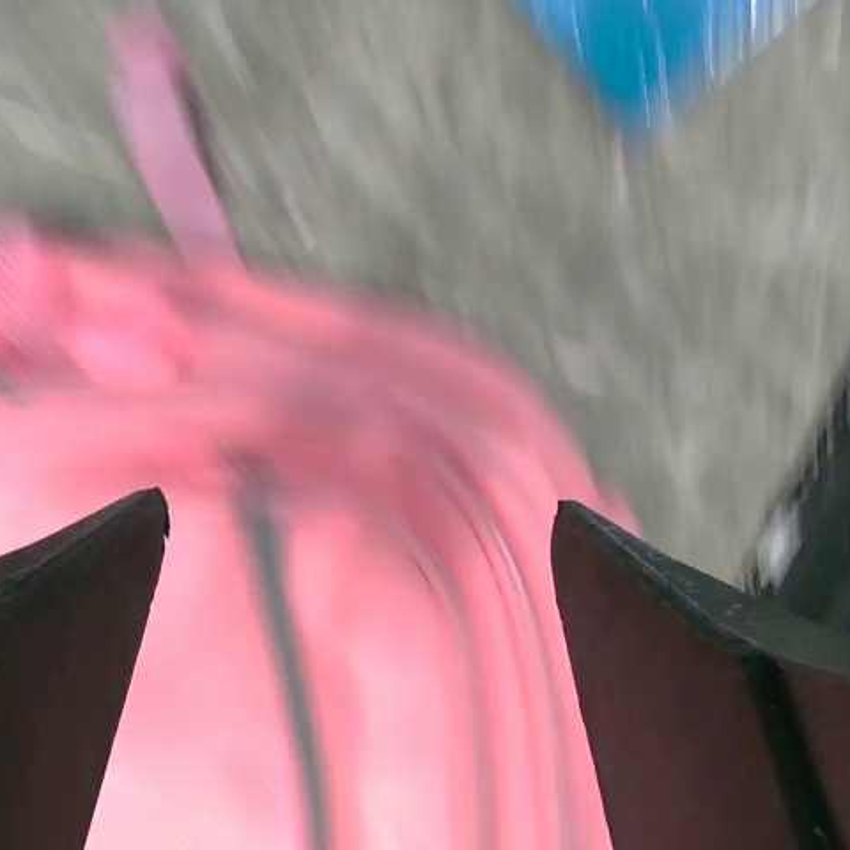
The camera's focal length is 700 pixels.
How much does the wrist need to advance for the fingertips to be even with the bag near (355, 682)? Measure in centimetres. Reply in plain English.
The bag near (355, 682) is 3.3 centimetres ahead.
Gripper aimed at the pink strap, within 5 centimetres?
No.
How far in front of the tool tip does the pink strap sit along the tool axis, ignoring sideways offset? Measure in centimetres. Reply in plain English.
That'd be 22.9 centimetres.
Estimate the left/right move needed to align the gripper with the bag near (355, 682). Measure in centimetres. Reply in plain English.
0.9 centimetres left to line up with the bag near (355, 682).
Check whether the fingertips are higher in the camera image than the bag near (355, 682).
Yes.
